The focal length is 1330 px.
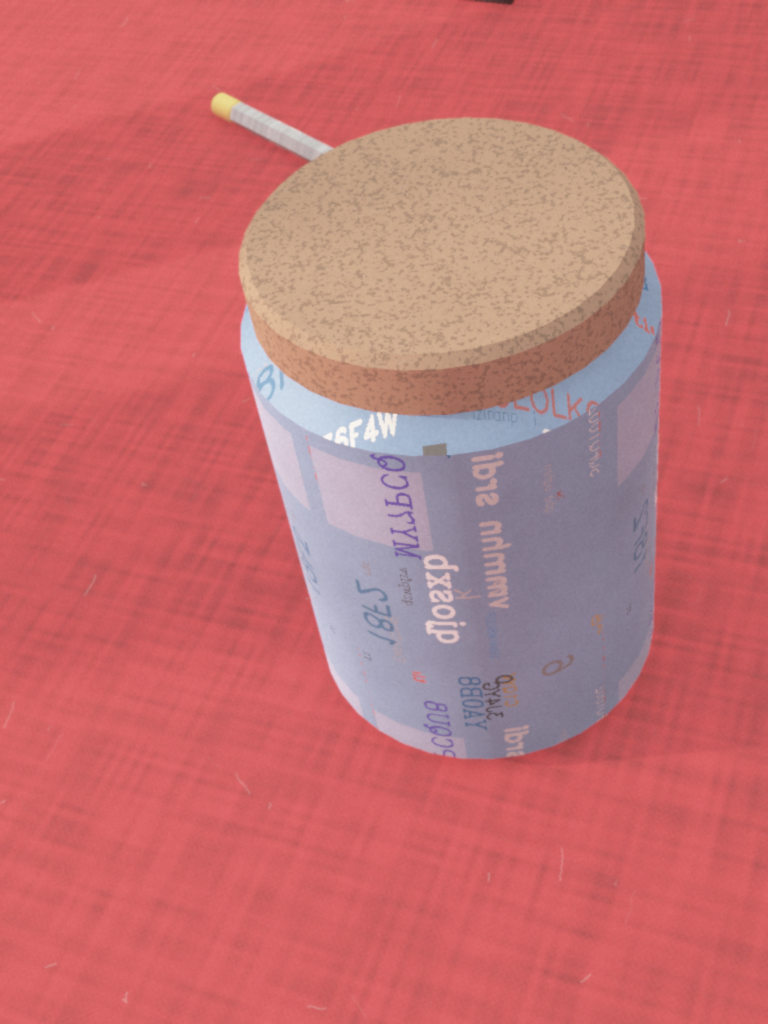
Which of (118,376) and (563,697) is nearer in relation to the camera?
(563,697)

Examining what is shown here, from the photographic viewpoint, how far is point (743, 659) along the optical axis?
0.338 m

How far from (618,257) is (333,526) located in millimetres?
79

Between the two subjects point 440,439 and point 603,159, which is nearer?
point 440,439

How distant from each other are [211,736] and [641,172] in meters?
0.267

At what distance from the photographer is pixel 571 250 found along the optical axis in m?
0.248

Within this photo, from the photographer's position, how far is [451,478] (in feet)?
0.819

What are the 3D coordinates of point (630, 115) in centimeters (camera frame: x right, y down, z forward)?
(9.4, -15.1, 51.0)

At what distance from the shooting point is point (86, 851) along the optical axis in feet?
1.070

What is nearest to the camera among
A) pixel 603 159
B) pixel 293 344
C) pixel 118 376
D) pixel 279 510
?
pixel 293 344

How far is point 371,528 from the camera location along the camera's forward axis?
0.266m

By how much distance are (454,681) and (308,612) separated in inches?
3.08

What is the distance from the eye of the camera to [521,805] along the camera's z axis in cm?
31.9

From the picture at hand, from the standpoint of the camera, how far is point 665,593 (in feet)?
1.166

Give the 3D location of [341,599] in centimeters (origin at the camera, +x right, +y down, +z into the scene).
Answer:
(-0.9, 1.9, 29.5)

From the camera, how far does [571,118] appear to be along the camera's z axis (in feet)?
1.685

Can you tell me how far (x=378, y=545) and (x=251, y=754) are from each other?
0.308 ft

